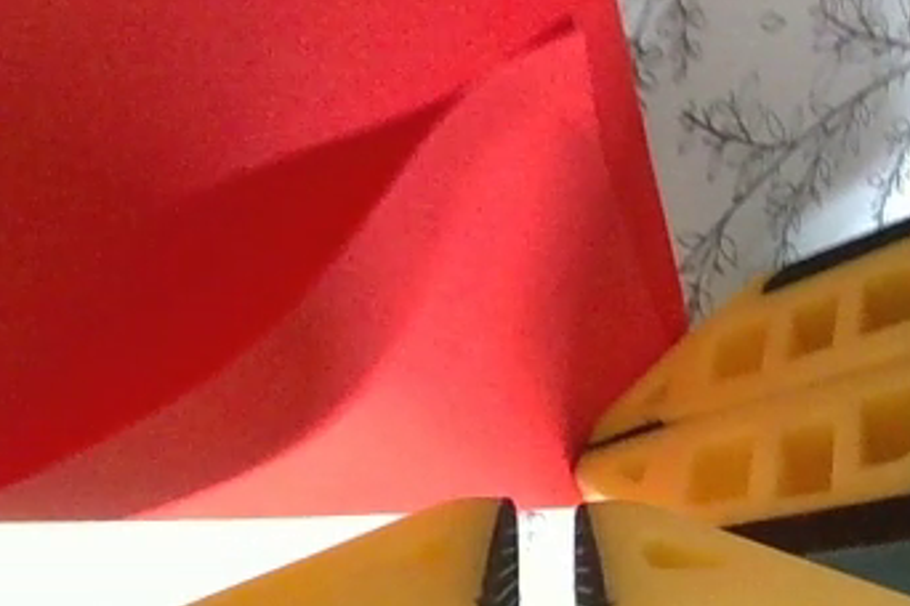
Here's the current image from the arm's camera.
**Question:** Relative to my fingertips, how far to the side is the red sheet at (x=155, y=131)? I need it in cm.
**Answer:** Left by 3.8 cm

**Question:** how far ahead of the gripper tips is the red sheet along its axis
I need it in cm.
**Answer:** 2.3 cm

**Question:** In the image, to point at the red sheet, up or down for the end effector?
**Answer:** Up

